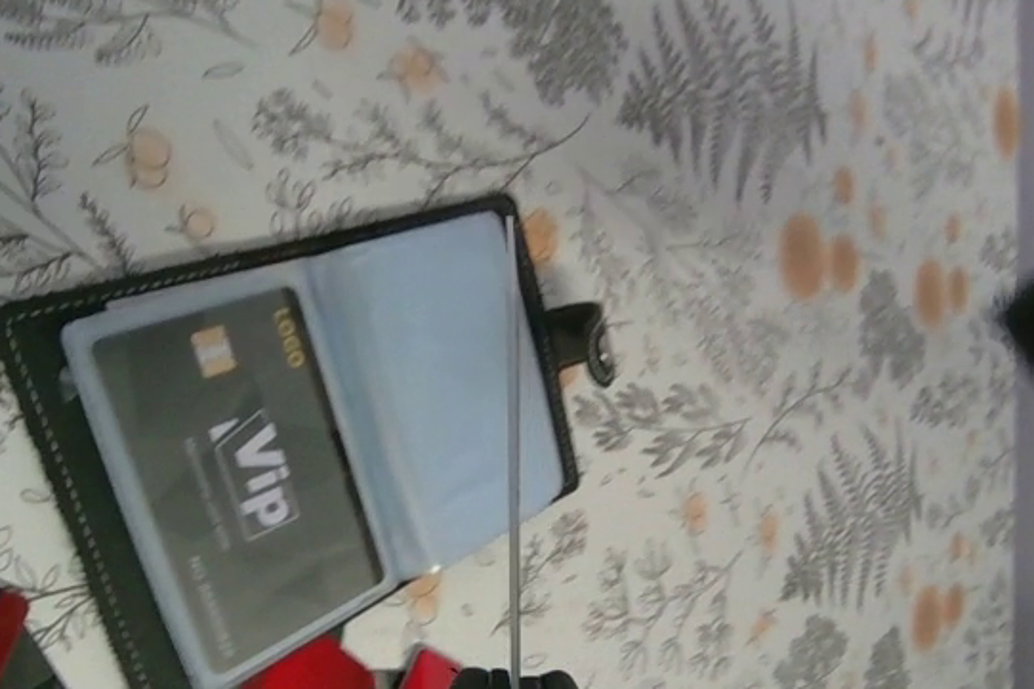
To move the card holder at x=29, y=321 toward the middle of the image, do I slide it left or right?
right
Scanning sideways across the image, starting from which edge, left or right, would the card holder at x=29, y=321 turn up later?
right
